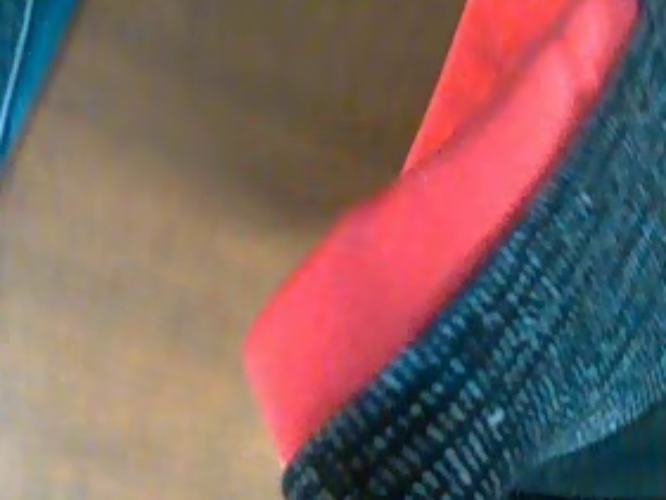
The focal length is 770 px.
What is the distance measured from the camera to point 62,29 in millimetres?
228

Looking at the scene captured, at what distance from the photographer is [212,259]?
241 millimetres

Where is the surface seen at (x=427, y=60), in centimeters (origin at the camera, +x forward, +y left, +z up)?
(23.6, -3.0, 5.9)

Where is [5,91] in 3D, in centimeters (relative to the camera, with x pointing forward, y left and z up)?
(22.5, 9.2, 4.5)

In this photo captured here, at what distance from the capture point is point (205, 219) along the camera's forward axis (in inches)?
9.40

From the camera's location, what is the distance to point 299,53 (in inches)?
9.19

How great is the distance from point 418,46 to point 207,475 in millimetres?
151

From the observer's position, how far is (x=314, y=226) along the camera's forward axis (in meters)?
0.24

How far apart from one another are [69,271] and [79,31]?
71mm

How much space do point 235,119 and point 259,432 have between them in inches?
3.91

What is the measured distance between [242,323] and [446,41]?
4.27 inches

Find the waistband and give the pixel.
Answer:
(581,287)

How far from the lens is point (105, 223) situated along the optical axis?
0.24 metres

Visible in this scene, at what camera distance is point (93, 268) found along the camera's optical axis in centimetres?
23.9

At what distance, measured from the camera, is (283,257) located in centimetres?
24.2
